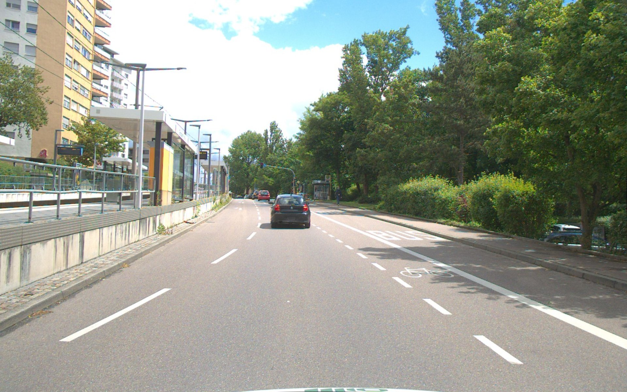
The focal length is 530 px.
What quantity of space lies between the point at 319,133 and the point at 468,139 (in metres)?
33.4

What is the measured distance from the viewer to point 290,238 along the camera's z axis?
1788cm

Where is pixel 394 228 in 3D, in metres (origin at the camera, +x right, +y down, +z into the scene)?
(3.36, 1.52, 23.41)

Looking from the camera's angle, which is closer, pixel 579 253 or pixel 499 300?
pixel 499 300

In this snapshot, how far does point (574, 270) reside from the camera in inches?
417

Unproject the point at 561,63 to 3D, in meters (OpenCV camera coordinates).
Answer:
(5.77, -2.94, 12.54)

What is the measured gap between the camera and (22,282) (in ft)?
24.5

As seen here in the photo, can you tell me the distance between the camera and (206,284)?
881 cm

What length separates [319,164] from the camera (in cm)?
7121

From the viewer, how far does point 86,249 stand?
1011cm

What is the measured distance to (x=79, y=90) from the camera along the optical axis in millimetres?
77418

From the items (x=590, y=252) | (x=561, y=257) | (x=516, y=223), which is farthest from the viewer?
(x=516, y=223)

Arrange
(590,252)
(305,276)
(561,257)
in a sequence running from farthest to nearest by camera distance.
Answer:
(590,252)
(561,257)
(305,276)

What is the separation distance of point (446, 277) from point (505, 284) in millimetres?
1056

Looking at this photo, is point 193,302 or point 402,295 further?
point 402,295

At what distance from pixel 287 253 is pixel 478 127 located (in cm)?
2692

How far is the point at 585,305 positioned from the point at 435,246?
8.17 m

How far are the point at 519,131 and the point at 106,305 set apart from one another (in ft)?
41.6

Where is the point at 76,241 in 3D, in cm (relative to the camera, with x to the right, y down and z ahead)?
(-440, 85, 958)

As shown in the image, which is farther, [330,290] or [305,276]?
[305,276]

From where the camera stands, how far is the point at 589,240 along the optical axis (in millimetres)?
15159

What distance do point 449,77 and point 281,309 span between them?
3380cm

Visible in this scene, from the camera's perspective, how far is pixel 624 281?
900 cm
